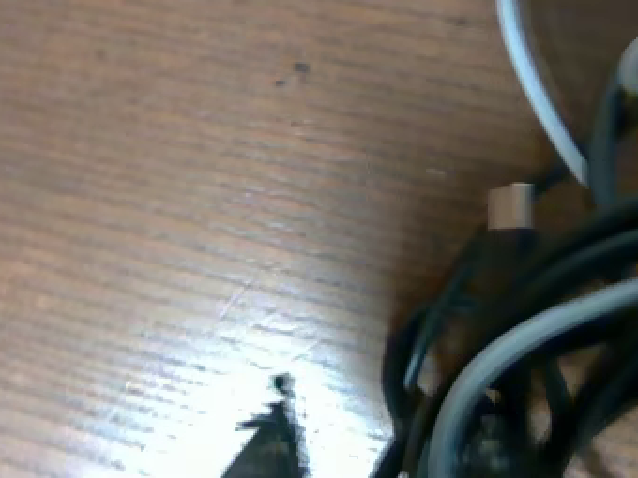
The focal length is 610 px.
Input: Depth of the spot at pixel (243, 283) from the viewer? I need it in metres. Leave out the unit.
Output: 0.147
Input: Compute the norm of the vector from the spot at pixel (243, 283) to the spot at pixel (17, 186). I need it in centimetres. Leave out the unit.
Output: 6.2
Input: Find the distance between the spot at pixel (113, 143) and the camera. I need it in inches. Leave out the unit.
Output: 6.0
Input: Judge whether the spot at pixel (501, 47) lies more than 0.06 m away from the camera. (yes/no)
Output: yes
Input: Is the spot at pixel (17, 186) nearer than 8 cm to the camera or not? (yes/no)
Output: no
